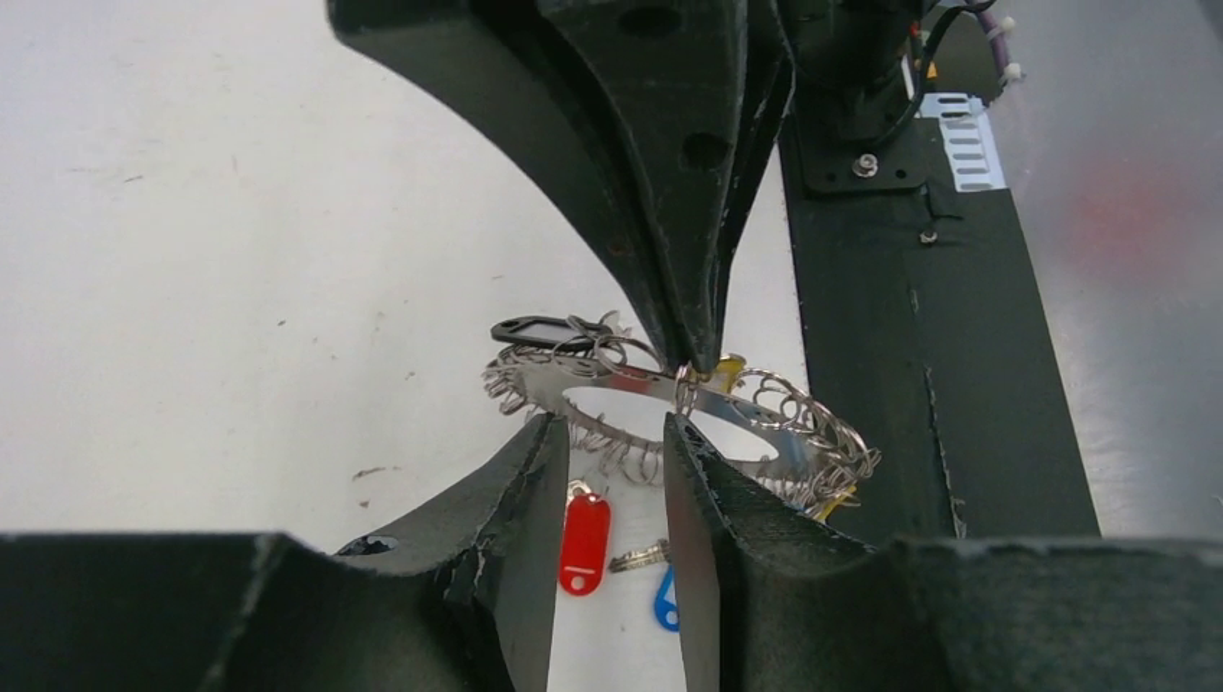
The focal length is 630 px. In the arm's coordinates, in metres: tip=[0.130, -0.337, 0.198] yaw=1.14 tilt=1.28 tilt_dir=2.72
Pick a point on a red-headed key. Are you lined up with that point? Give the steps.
Red-headed key: at (587, 512)
Where the gripper would land if lowered straight down: (622, 525)
Offset right in the image ≈ -0.016 m
Offset up in the image ≈ 0.005 m
Image right, in the arm's axes = (cos(yaw), sin(yaw)) = (cos(1.14), sin(1.14)) = (0.418, 0.909)
Image up, in the arm's axes = (-sin(yaw), cos(yaw)) = (-0.909, 0.418)
Move = offset right × image right + offset up × image up = -0.016 × (0.418, 0.909) + 0.005 × (-0.909, 0.418) = (-0.011, -0.012) m
Goal = tip + move = (0.130, -0.337) + (-0.011, -0.012) = (0.119, -0.349) m
Length of the move = √((-0.011)² + (-0.012)²) = 0.016 m
Lined up (within 0.02 m)? 0.016 < 0.02, so yes
